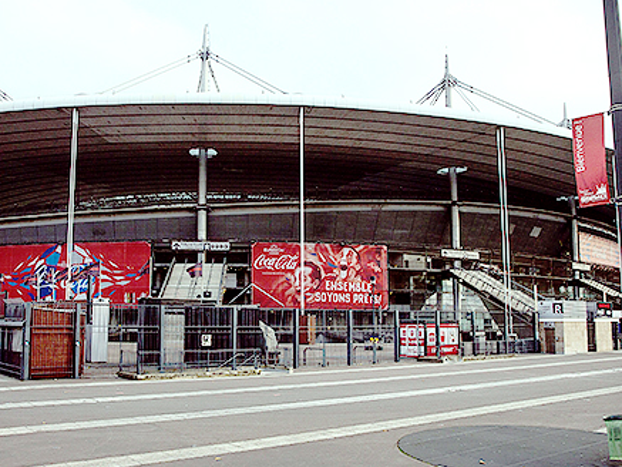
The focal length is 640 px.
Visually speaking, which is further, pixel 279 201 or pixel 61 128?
pixel 279 201

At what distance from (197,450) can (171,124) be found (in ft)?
118

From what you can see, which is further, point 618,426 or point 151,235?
point 151,235

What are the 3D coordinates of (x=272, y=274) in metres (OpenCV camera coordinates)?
(-2.90, 3.03, 47.67)

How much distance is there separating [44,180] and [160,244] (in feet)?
51.6

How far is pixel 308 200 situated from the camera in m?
55.0

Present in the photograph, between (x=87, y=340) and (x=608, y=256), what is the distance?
62.2 metres

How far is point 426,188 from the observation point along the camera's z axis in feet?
201

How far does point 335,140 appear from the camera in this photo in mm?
45679

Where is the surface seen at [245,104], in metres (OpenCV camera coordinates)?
(-4.07, -7.98, 39.46)

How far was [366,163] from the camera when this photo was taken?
5177 cm

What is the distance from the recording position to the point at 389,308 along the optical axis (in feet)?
168

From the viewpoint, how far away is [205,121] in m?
41.9

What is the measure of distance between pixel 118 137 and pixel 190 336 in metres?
27.3

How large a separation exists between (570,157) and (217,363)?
3872 cm

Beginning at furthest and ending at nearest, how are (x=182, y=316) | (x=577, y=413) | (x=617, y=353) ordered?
1. (x=617, y=353)
2. (x=182, y=316)
3. (x=577, y=413)

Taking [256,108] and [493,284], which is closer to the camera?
[256,108]

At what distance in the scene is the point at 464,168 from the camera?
2104 inches

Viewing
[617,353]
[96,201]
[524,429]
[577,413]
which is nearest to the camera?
[524,429]

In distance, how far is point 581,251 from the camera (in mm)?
64410

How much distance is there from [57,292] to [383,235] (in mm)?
27290

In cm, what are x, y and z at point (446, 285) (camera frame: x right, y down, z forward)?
(1129, 437, 5479)

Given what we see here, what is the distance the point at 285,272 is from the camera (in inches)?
1889
